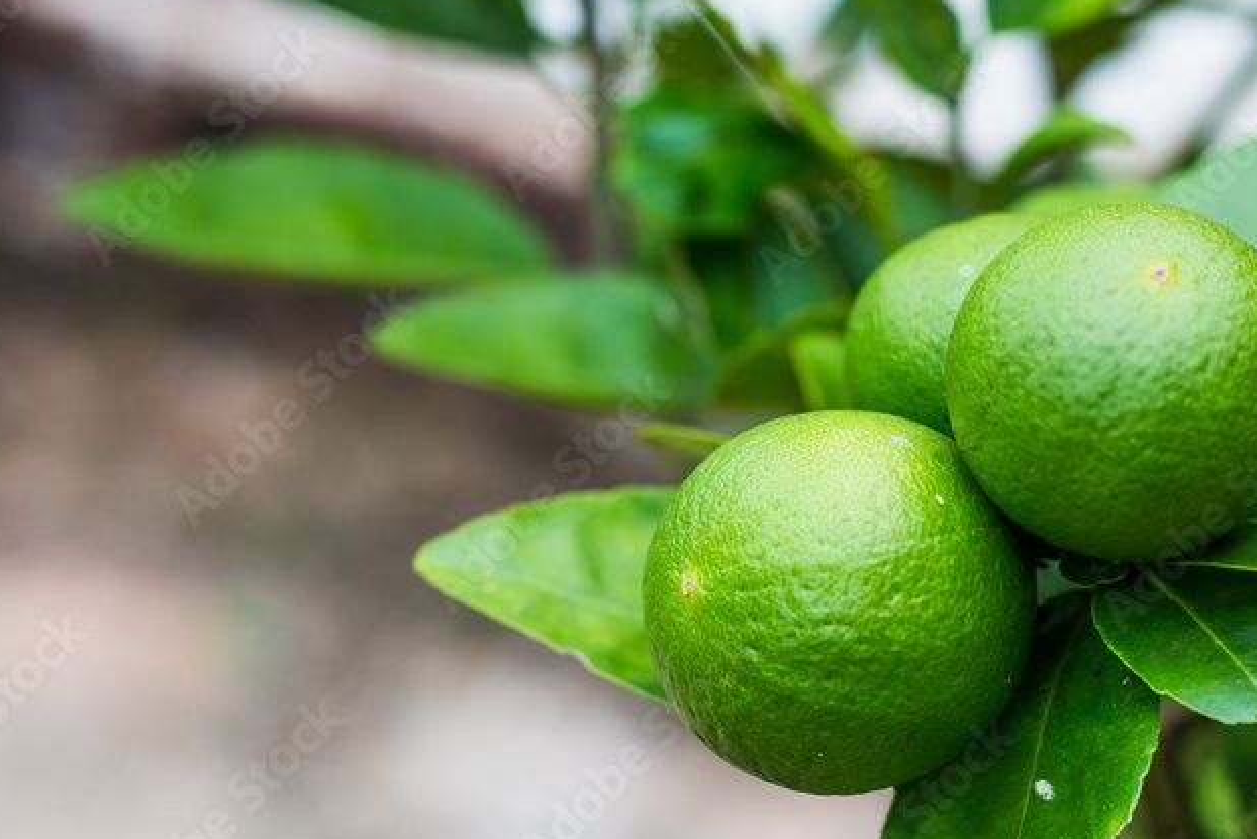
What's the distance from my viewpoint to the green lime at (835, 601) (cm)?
Its depth is about 23.9 centimeters.

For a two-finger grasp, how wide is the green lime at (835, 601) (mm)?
Probably around 45 millimeters.

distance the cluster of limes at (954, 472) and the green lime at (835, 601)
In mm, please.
Approximately 26 millimeters.

